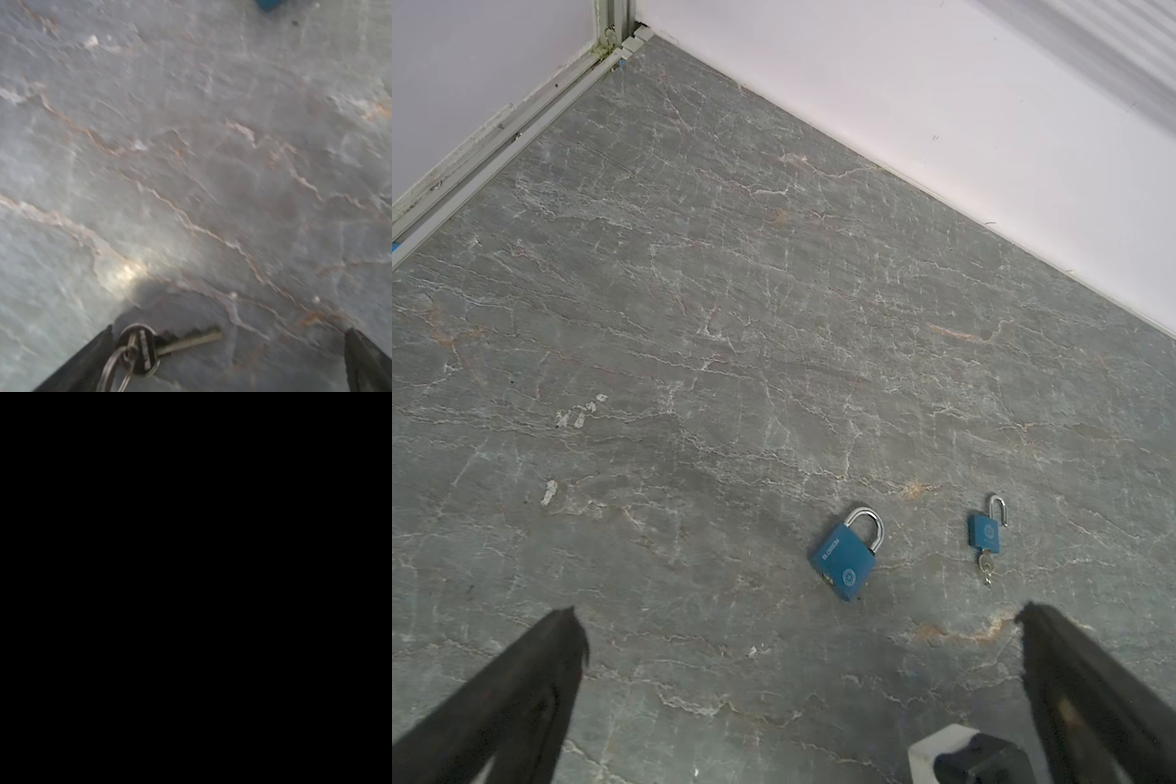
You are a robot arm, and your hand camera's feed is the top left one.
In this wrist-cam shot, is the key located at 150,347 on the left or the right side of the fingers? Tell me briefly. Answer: Relative to the end effector, the key located at 150,347 falls on the left.
